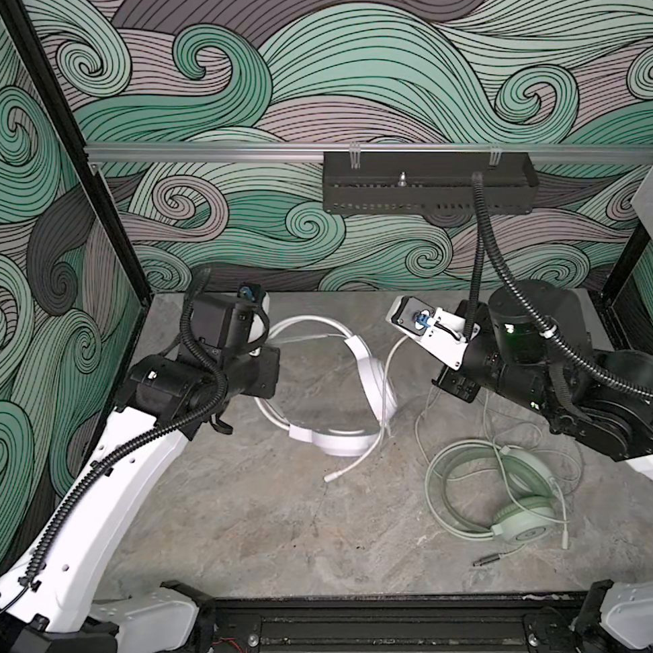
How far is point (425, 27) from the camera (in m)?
0.831
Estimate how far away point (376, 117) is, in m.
0.945
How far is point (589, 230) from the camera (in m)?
1.166
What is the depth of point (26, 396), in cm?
84.1
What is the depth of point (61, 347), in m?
0.941
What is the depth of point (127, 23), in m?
0.825
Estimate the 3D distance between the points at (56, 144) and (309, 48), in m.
0.513
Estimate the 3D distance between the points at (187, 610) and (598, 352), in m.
0.580
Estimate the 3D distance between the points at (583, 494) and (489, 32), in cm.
84.3
